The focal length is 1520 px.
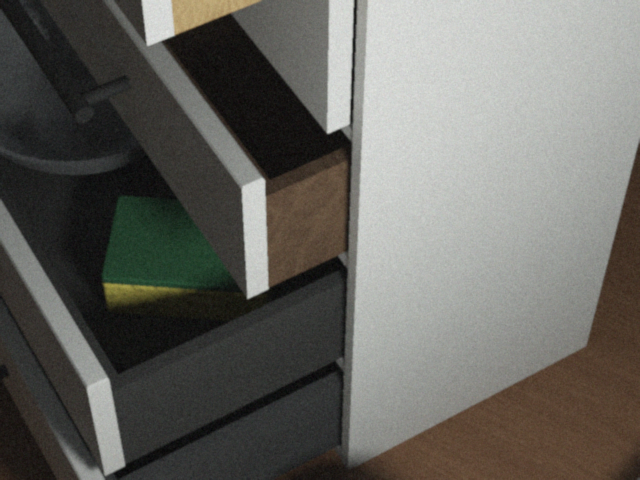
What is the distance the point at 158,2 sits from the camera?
1.928ft

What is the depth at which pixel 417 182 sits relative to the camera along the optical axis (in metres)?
0.753

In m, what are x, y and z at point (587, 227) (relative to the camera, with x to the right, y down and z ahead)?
(0.156, -0.007, 0.884)

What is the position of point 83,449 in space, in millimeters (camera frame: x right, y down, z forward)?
(-131, 116, 841)

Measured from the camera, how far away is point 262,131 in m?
0.838

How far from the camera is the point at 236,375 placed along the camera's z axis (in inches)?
32.28

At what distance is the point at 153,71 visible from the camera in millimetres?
751

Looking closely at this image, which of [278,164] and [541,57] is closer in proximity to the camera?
[541,57]

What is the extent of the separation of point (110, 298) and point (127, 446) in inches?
3.83

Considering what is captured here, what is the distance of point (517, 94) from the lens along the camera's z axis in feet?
2.444

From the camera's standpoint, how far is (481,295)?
0.874 meters

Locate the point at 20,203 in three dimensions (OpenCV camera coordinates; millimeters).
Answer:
(-184, -22, 933)

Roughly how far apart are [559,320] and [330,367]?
0.149 m

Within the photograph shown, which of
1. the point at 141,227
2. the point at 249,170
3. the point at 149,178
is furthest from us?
the point at 149,178

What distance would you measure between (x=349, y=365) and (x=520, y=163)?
155 mm

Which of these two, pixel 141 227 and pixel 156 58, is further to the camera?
pixel 141 227

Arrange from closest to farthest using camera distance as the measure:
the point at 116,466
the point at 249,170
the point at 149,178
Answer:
the point at 249,170 → the point at 116,466 → the point at 149,178

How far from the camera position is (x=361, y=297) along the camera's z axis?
2.635ft

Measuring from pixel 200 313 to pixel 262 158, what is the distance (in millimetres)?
106

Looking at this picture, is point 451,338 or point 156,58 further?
point 451,338

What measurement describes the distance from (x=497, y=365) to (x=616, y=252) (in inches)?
6.07

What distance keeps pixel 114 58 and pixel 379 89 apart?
0.187 metres

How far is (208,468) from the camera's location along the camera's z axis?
34.51 inches
